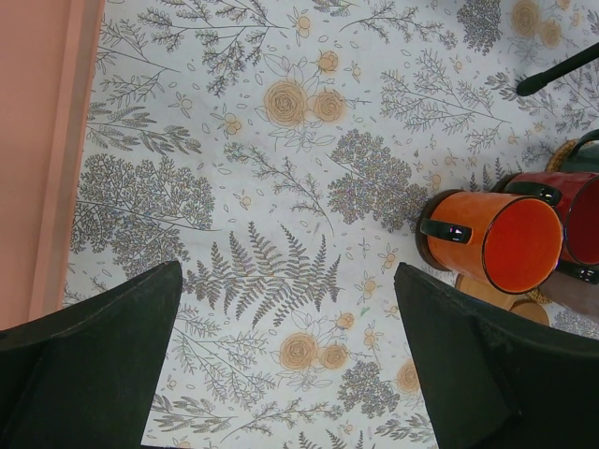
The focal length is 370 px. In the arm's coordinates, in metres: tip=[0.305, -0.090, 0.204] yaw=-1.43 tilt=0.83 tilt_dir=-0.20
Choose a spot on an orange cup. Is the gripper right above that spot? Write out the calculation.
Orange cup: pixel (496, 238)
Where the gripper would land: (218, 225)
Gap right in the picture ≈ 0.285 m
Gap up in the picture ≈ -0.019 m
Picture right, in the arm's axes = (cos(yaw), sin(yaw)) = (cos(-1.43), sin(-1.43)) = (0.140, -0.990)
Picture up, in the arm's axes = (-sin(yaw), cos(yaw)) = (0.990, 0.140)
Move = gap right * picture right + gap up * picture up = 0.285 * (0.140, -0.990) + (-0.019) * (0.990, 0.140) = (0.021, -0.285) m
Goal = tip + move = (0.305, -0.090) + (0.021, -0.285) = (0.326, -0.375) m
Distance to move = sqrt(0.021^2 + (-0.285)^2) = 0.286 m
Lined up (within 0.02 m)? 0.286 >= 0.02, so no
